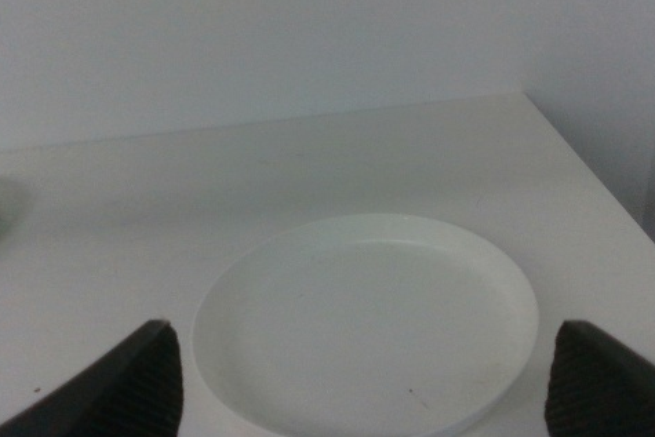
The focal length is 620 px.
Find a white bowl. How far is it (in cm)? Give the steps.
Location: (366, 323)
Edge pixels: (195, 328), (537, 328)
Span in pixels = 537 − 195 = 342 px
True span ≈ 18.3 cm
Depth = focal length × true span ÷ span in pixels = 620 × 18.3 ÷ 342 = 33.2 cm
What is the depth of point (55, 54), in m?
0.61
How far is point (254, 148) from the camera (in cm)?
60.2
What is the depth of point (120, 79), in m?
0.62
